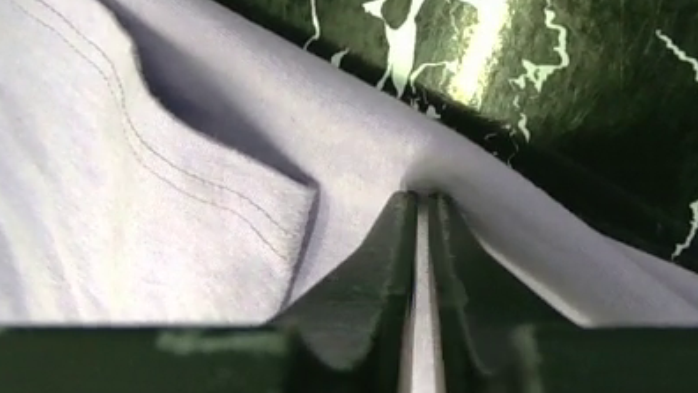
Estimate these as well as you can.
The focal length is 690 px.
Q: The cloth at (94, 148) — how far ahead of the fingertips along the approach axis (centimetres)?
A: 3.4 centimeters
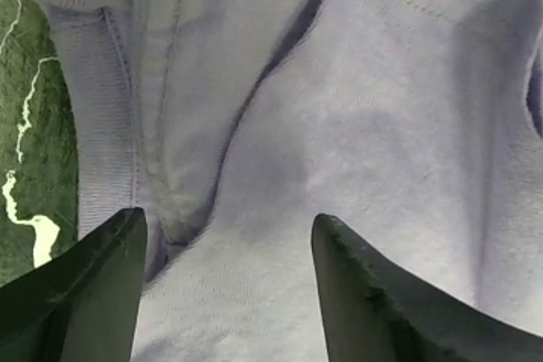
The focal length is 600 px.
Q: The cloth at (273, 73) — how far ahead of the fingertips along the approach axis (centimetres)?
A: 2.4 centimeters
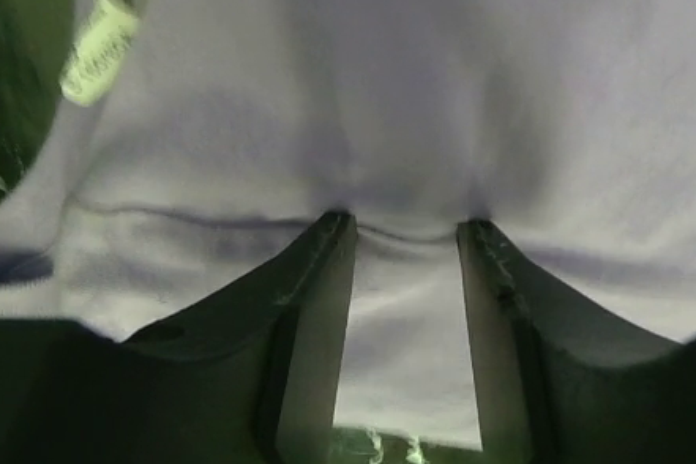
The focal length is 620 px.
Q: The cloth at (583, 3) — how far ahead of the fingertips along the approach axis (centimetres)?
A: 1.3 centimeters
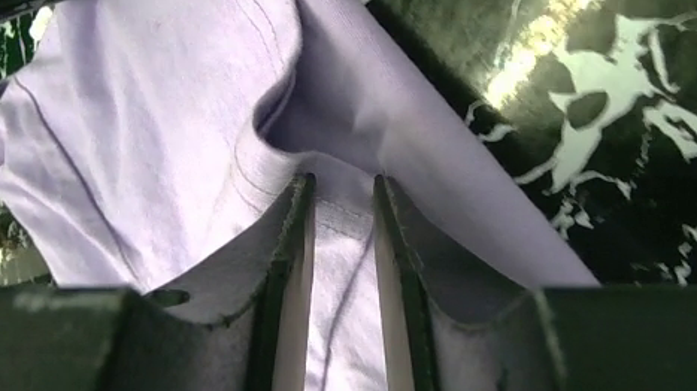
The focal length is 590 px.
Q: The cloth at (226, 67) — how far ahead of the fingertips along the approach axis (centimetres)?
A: 4.6 centimeters
